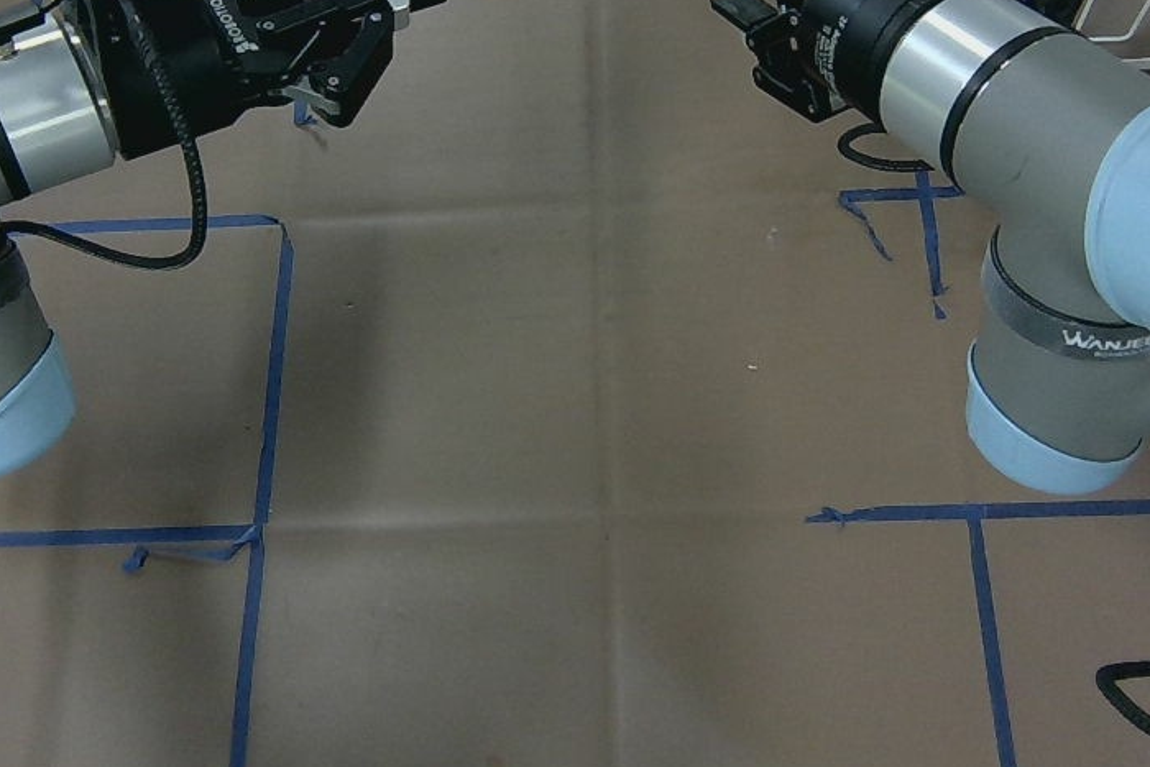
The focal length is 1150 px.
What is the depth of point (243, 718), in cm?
74.7
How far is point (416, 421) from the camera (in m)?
0.82
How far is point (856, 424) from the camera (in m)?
0.80
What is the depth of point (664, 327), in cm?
83.8
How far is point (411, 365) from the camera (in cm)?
84.0
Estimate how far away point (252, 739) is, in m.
0.74
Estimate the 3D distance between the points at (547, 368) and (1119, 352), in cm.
45.6
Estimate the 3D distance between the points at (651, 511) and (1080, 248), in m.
0.44
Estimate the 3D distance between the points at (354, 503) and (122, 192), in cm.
32.1
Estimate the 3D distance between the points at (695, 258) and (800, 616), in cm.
26.2
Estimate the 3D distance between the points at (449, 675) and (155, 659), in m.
0.20
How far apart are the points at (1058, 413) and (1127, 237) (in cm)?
11.0
